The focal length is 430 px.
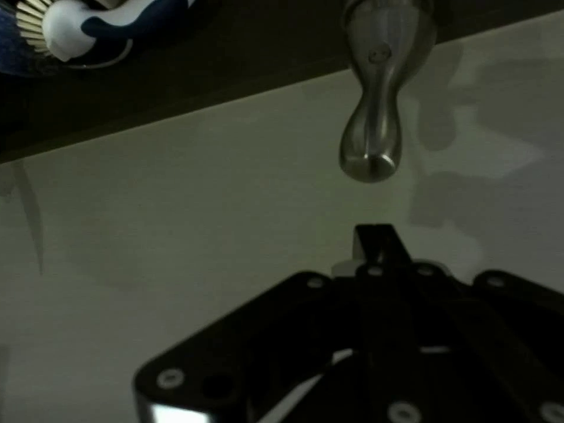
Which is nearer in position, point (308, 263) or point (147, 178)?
point (308, 263)

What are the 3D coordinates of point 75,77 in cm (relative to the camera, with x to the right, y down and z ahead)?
(-21.5, -14.0, 45.9)

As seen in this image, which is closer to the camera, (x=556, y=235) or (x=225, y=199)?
(x=556, y=235)

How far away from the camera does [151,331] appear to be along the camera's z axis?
38.8 cm

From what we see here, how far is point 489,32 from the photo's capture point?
0.305m

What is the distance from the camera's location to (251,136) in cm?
38.1

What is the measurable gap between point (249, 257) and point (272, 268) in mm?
23

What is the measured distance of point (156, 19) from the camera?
0.355 metres

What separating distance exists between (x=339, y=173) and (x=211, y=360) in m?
0.261

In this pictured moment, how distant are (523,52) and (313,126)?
160 mm

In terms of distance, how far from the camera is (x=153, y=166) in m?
0.427

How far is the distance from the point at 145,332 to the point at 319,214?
0.191 metres

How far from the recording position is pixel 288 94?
0.371 metres

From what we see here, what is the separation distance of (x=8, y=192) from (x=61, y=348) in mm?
207

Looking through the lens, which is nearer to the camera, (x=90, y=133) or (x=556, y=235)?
(x=556, y=235)

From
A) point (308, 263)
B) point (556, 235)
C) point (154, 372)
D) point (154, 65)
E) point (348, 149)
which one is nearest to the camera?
point (154, 372)

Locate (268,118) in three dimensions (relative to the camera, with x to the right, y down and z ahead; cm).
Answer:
(-1.2, -8.1, 37.6)

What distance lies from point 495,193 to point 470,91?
0.077 metres

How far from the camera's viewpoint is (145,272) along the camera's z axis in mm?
404

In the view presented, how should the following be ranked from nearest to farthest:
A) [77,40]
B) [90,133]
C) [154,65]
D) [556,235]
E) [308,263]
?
[556,235], [308,263], [77,40], [154,65], [90,133]

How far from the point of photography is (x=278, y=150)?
366 mm

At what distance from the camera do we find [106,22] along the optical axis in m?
0.355

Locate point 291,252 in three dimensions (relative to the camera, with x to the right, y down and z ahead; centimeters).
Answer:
(0.8, 3.3, 34.3)
